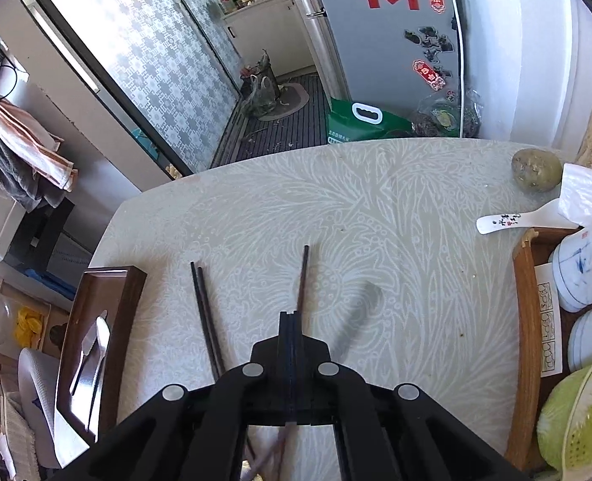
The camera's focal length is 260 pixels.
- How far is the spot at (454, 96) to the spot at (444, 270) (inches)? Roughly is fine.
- roughly 29 in
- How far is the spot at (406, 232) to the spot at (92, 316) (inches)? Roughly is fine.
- roughly 18 in
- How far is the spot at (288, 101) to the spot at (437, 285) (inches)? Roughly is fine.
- roughly 69 in
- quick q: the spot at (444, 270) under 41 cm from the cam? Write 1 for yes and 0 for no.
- 1
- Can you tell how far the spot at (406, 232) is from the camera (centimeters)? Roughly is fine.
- roughly 23 cm
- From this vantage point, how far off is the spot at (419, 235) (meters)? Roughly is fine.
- roughly 0.22 m
